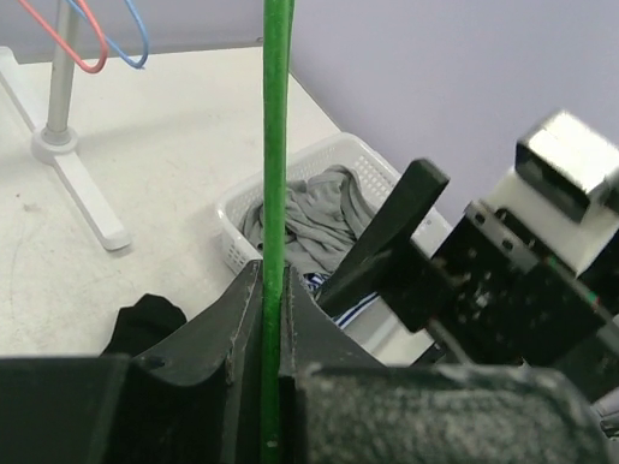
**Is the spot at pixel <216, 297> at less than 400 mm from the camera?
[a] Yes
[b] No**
b

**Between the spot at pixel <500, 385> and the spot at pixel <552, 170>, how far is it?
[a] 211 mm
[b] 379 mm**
a

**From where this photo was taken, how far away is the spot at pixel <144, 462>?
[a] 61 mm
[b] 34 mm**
b

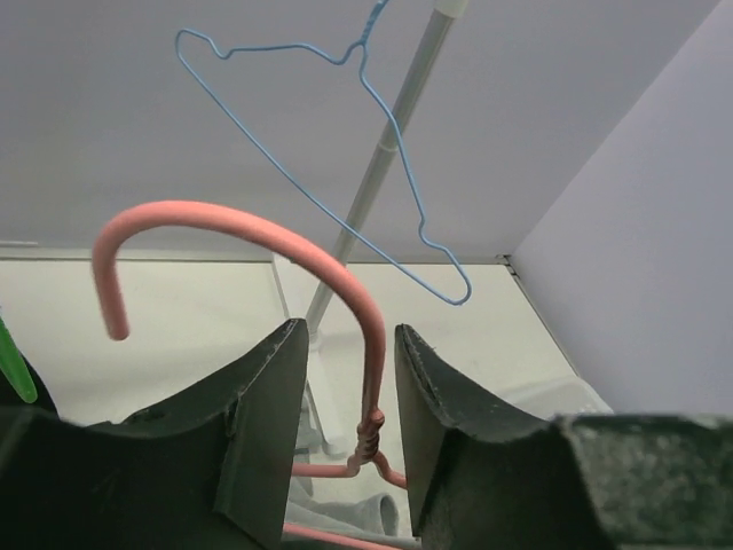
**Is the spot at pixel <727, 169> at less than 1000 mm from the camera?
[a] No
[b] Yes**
b

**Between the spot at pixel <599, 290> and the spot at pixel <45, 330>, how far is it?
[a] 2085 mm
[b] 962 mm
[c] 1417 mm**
b

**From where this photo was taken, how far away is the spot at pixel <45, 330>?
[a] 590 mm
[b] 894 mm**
a

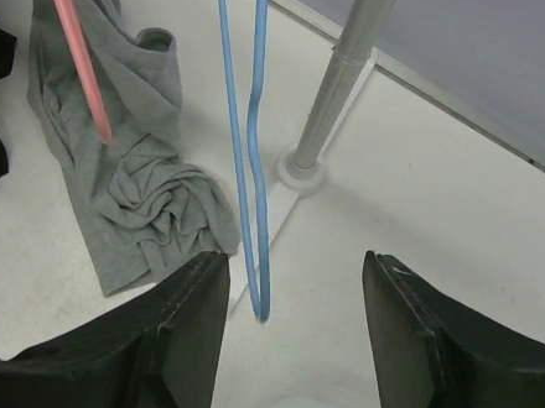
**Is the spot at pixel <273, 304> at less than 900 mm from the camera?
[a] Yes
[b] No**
a

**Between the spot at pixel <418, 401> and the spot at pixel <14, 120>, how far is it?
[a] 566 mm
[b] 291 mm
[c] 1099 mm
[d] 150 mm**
a

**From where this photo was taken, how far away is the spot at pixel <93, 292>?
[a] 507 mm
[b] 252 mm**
a

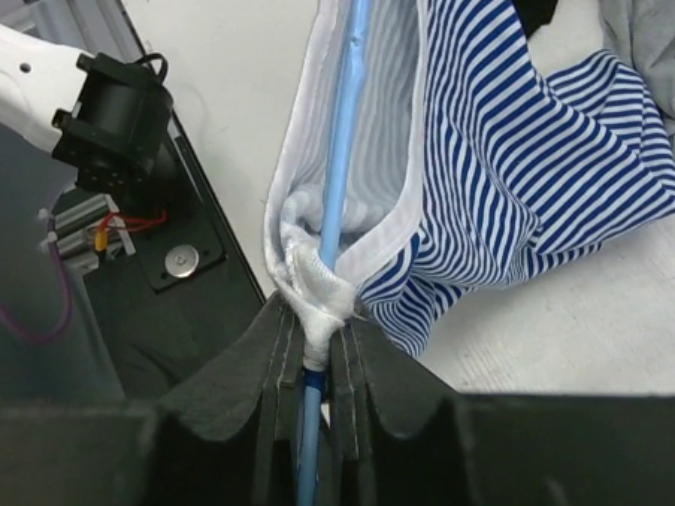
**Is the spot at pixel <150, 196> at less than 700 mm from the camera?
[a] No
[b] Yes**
b

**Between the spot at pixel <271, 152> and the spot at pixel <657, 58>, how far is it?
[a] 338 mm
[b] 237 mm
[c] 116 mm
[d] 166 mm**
a

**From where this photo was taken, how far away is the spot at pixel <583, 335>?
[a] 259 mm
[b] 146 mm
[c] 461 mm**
c

